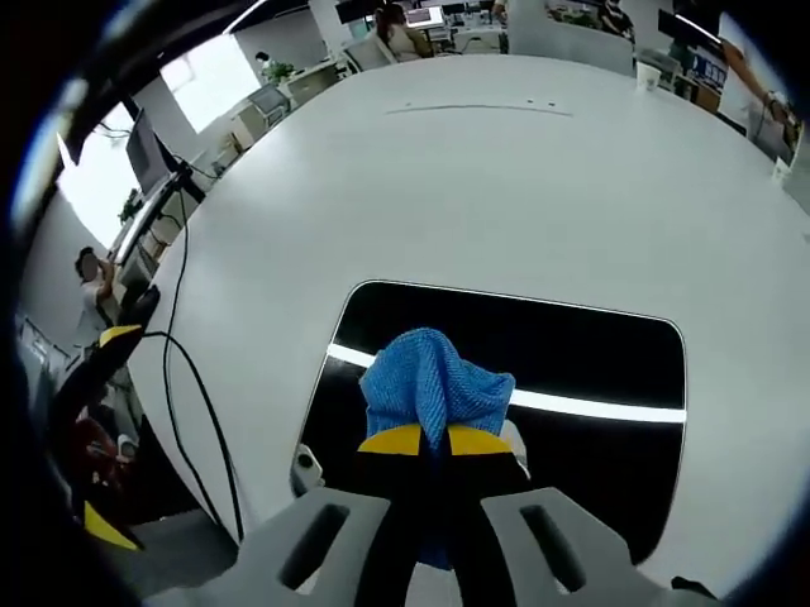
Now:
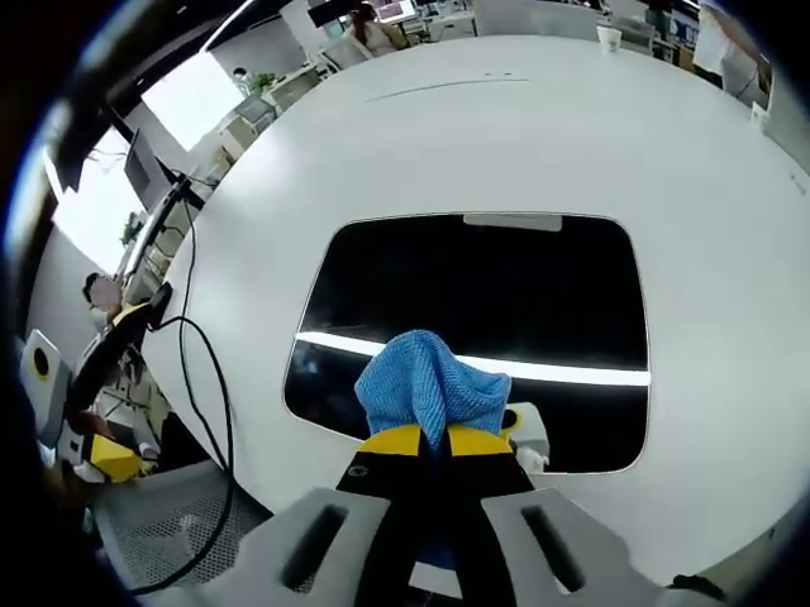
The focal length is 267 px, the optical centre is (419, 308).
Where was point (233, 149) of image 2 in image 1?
[243, 138]
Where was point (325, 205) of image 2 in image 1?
[333, 239]
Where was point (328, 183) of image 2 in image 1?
[338, 210]
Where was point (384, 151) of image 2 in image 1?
[406, 179]
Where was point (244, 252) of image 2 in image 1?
[237, 276]
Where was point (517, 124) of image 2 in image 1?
[559, 171]
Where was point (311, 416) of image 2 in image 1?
hidden
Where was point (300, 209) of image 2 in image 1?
[303, 237]
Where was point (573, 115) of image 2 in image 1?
[617, 167]
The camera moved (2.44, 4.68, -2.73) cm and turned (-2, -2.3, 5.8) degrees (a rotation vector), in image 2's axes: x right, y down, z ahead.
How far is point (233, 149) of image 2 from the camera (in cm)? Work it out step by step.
Match in image 1: (243, 138)
Lens distortion: too large to triangulate
Estimated depth: about 293.2 cm
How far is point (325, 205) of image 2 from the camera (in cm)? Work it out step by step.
Match in image 1: (333, 239)
Lens distortion: too large to triangulate
Estimated depth: about 25.7 cm
